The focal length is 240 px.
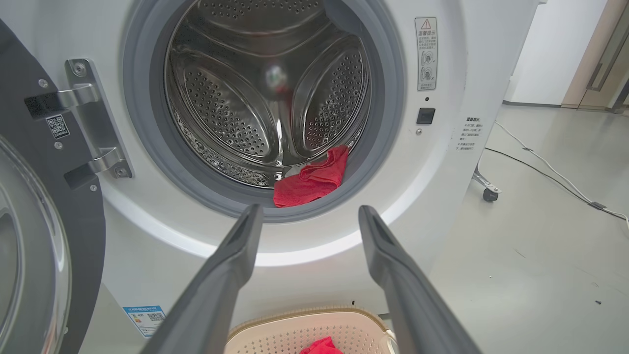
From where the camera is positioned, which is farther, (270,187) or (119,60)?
(270,187)

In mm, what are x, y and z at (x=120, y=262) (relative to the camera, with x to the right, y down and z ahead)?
(-309, 117, 368)

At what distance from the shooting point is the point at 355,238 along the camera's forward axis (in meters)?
0.392

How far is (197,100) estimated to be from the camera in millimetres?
337

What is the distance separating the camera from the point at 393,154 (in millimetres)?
324

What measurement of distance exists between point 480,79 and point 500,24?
0.054 m

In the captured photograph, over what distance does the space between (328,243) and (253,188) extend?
0.151m

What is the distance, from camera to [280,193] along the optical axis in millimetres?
343

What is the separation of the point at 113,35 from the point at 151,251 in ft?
0.939

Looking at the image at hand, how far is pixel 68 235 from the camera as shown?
0.715ft

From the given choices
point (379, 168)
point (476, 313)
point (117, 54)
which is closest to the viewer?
point (117, 54)

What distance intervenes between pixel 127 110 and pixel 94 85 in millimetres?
37

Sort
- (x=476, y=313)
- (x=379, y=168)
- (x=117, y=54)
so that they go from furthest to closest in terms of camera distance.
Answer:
(x=476, y=313) > (x=379, y=168) > (x=117, y=54)

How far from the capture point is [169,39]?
259mm

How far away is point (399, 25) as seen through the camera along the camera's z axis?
9.28 inches

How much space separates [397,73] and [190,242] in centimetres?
36.4

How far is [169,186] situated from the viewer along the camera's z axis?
317 mm

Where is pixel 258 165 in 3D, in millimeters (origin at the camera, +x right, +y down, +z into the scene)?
(-88, -36, 375)

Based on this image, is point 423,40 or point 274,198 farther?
point 274,198

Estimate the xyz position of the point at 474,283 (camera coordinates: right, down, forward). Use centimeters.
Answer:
(48.6, 29.0, 72.1)

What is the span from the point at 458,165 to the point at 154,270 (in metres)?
0.490

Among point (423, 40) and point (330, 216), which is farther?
point (330, 216)

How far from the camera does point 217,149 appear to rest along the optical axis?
14.53 inches
